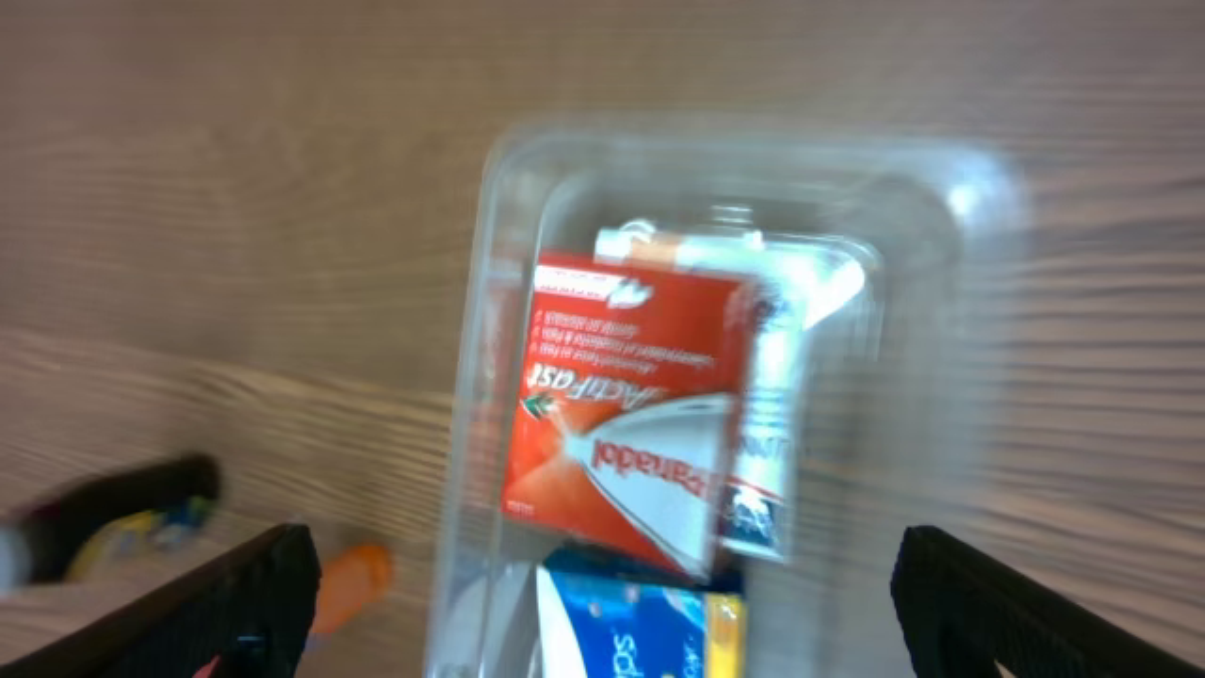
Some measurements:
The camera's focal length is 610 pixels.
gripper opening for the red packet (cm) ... 6.6
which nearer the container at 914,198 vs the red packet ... red packet
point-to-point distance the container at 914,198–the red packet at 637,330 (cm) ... 12.6
